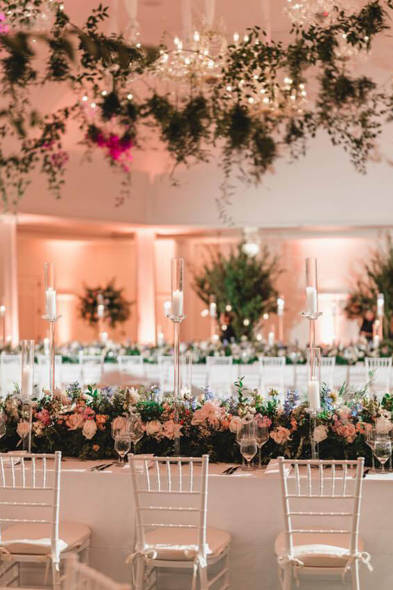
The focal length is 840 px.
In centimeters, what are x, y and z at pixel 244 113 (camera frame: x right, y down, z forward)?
(63, -239, 1101)

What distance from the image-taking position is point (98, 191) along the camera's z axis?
1362 centimetres

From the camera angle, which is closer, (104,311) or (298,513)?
(298,513)

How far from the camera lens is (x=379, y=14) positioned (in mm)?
8990

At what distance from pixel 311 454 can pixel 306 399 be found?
450 millimetres

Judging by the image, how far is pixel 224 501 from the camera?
14.1 ft

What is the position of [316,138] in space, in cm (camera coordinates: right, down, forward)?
(194, -252, 1354)

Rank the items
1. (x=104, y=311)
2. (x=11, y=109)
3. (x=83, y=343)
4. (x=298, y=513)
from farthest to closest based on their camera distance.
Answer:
(x=104, y=311) → (x=83, y=343) → (x=11, y=109) → (x=298, y=513)

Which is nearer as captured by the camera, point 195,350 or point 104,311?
point 195,350

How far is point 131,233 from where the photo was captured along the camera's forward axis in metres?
15.2

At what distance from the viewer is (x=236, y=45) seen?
32.3 ft

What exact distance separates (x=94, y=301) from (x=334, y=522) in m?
12.1

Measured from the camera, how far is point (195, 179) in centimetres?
1419

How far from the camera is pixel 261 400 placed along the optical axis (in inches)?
192

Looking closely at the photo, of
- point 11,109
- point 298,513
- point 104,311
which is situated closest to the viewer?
point 298,513

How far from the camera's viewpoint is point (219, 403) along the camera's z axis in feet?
15.8

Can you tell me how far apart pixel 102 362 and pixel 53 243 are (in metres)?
7.52

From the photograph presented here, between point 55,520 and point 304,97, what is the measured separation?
7388mm

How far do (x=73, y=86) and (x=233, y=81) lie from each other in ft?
6.78

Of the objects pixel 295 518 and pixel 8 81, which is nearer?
pixel 295 518

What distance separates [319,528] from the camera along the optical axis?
4081 mm

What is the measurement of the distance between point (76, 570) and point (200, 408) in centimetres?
281

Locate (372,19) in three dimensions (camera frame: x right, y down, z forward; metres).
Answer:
(1.90, -2.97, 9.03)
